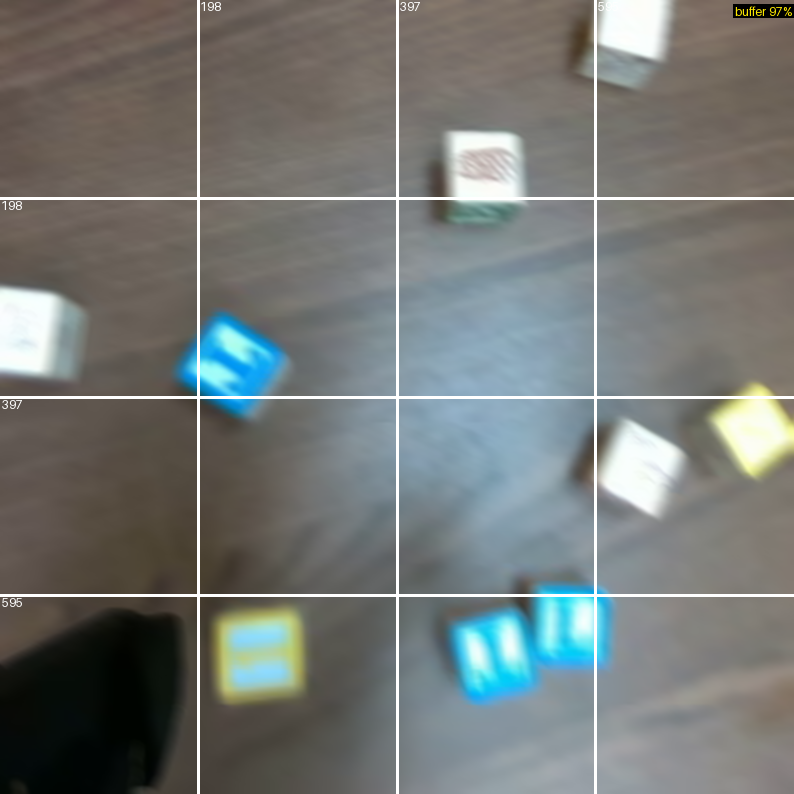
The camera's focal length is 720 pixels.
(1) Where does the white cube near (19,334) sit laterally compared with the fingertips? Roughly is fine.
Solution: Left by 7 inches.
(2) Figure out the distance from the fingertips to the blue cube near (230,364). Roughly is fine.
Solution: 9 inches.
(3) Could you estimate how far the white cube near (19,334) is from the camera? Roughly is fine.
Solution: 10 inches.
